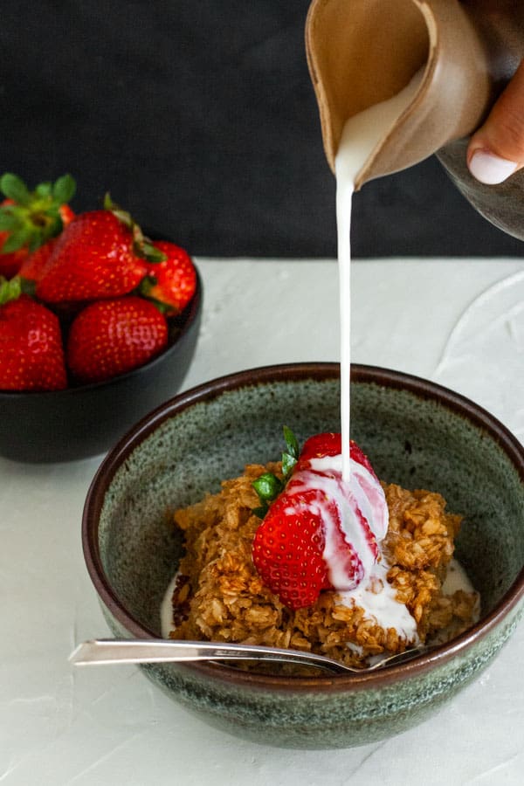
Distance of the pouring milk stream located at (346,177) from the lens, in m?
0.497 m
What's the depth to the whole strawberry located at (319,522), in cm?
51.5 cm
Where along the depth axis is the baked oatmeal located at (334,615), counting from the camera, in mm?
514 mm
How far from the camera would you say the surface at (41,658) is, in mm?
562 mm
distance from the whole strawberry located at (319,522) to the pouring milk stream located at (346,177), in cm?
11.9 cm
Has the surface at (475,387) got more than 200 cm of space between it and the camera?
Nope
